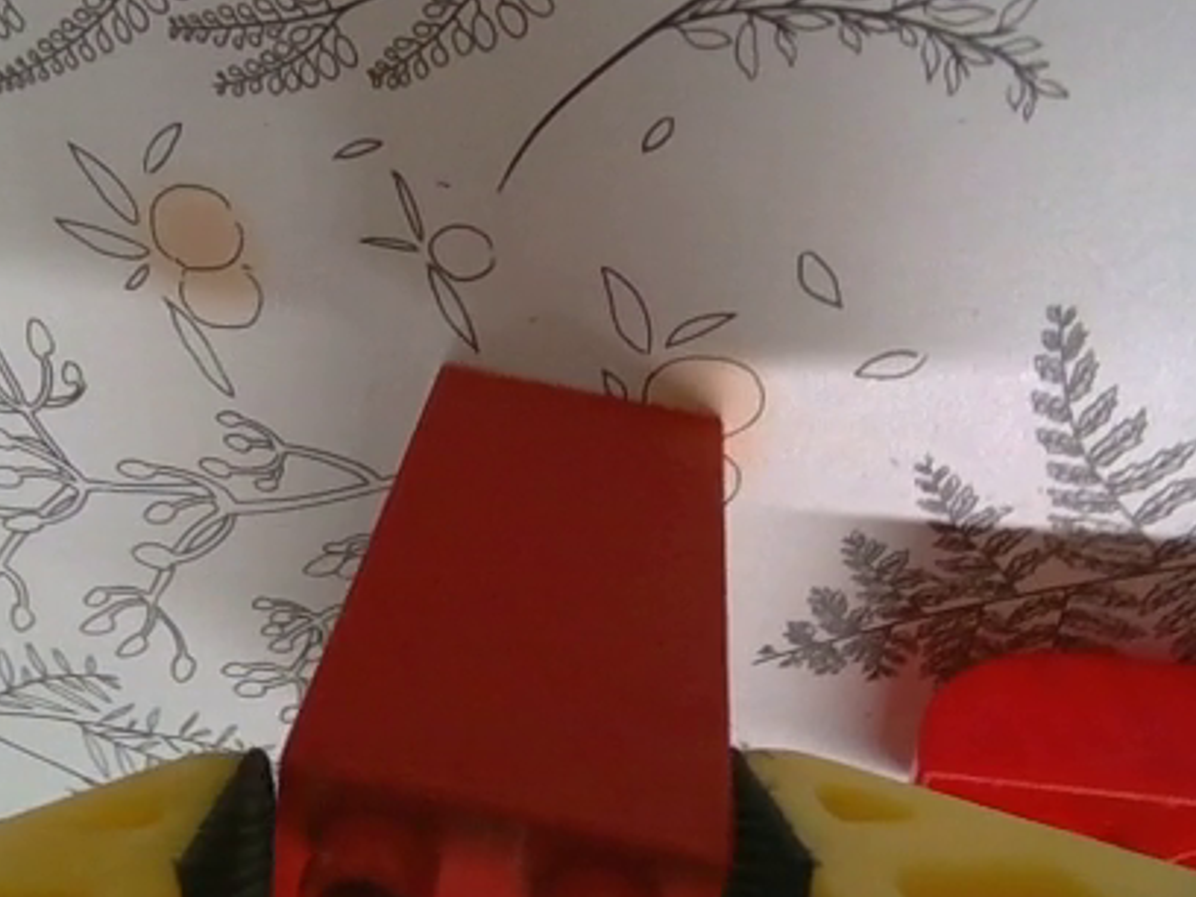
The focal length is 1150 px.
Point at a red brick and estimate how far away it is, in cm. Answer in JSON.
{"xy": [537, 619], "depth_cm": 9.2}
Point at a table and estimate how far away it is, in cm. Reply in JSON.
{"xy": [933, 33], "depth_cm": 10.2}
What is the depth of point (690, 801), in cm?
7.9
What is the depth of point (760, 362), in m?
0.120
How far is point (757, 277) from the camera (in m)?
0.116
